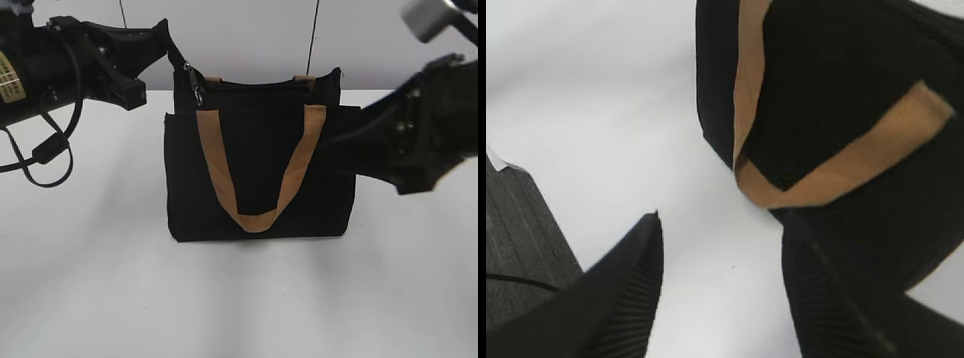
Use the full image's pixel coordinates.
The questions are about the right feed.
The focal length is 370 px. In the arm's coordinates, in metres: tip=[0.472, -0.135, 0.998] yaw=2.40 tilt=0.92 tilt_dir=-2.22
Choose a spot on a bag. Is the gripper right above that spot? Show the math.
Bag: pixel (845, 135)
Going straight down, the gripper lands at: (751, 313)
Gap right in the image ≈ 0.068 m
Gap up in the image ≈ 0.088 m
Image right, in the arm's axes = (cos(yaw), sin(yaw)) = (cos(2.40), sin(2.40)) = (-0.737, 0.675)
Image up, in the arm's axes = (-sin(yaw), cos(yaw)) = (-0.675, -0.737)
Move = gap right · image right + gap up · image up = 0.068 · (-0.737, 0.675) + 0.088 · (-0.675, -0.737) = (-0.110, -0.019) m
Target = tip + move = (0.472, -0.135) + (-0.110, -0.019) = (0.362, -0.154) m
Length of the move = √((-0.110)² + (-0.019)²) = 0.112 m
Lined up (within 0.02 m)? 0.112 ≥ 0.02, so no
